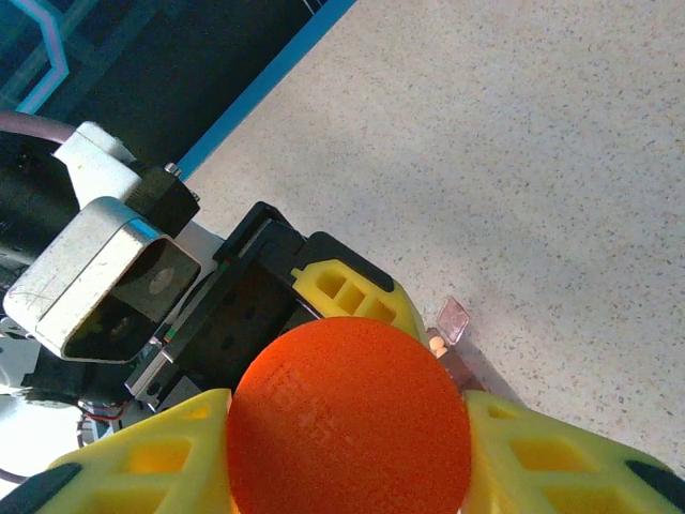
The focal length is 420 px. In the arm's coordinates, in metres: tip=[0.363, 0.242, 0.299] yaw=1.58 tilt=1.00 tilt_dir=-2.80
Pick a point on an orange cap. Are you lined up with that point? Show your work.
Orange cap: at (348, 422)
Going straight down, the gripper lands at: (350, 416)
Offset right in the picture: about 0.005 m
Offset up in the picture: about -0.003 m
Picture right, in the arm's axes = (cos(yaw), sin(yaw)) = (cos(1.58), sin(1.58)) = (-0.009, 1.000)
Picture up, in the arm's axes = (-sin(yaw), cos(yaw)) = (-1.000, -0.009)
Move = offset right * picture right + offset up * picture up = 0.005 * (-0.009, 1.000) + (-0.003) * (-1.000, -0.009) = (0.003, 0.005) m
Goal = tip + move = (0.363, 0.242) + (0.003, 0.005) = (0.366, 0.247) m
Length of the move = sqrt(0.003^2 + 0.005^2) = 0.006 m
Lined up (within 0.02 m)? 0.006 < 0.02, so yes
